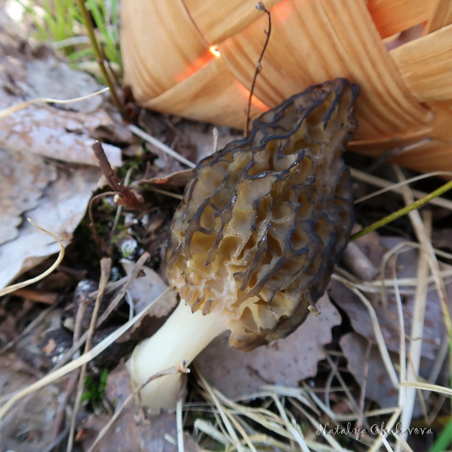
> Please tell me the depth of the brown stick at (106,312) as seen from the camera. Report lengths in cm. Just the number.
13.0
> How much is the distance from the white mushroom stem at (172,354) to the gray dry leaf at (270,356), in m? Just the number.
0.030
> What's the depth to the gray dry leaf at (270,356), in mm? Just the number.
137
